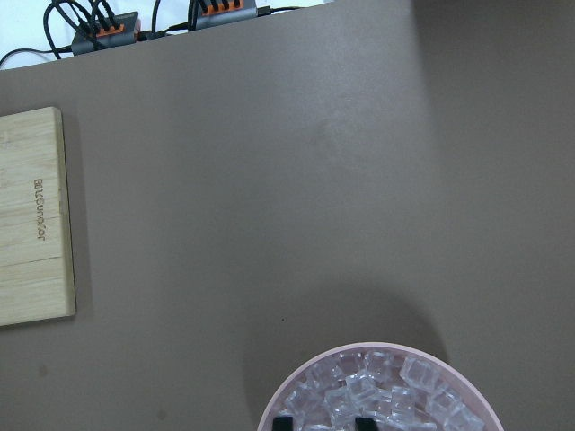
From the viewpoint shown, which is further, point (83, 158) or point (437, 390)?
point (83, 158)

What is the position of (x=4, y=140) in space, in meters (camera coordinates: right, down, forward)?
(-0.330, -0.086, 0.480)

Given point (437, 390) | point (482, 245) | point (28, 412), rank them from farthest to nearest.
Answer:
point (28, 412) → point (482, 245) → point (437, 390)

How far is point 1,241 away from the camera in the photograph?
0.464m

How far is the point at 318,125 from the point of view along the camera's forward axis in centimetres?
45.7

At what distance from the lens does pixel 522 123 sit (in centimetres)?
43.1

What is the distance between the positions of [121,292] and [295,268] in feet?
0.634

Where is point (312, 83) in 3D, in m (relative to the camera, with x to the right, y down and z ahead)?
(0.026, -0.146, 0.464)

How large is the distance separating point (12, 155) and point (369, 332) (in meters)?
0.445

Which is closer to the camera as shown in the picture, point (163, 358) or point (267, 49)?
point (163, 358)

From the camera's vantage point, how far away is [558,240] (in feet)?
1.351

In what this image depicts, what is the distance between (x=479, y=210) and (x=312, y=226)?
0.172m

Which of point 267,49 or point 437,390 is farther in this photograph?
point 267,49

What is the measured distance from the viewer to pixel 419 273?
0.423m

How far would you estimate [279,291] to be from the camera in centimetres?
43.7

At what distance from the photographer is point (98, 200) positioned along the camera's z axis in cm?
47.4

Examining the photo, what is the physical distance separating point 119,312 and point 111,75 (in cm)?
27.7

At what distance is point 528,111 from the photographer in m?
0.432

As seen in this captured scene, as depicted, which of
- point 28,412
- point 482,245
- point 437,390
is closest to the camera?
point 437,390

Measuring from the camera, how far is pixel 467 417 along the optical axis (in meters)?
0.338

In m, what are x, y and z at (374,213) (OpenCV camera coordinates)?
(0.090, -0.001, 0.437)

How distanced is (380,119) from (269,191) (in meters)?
0.143

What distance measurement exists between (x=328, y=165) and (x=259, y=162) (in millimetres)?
76
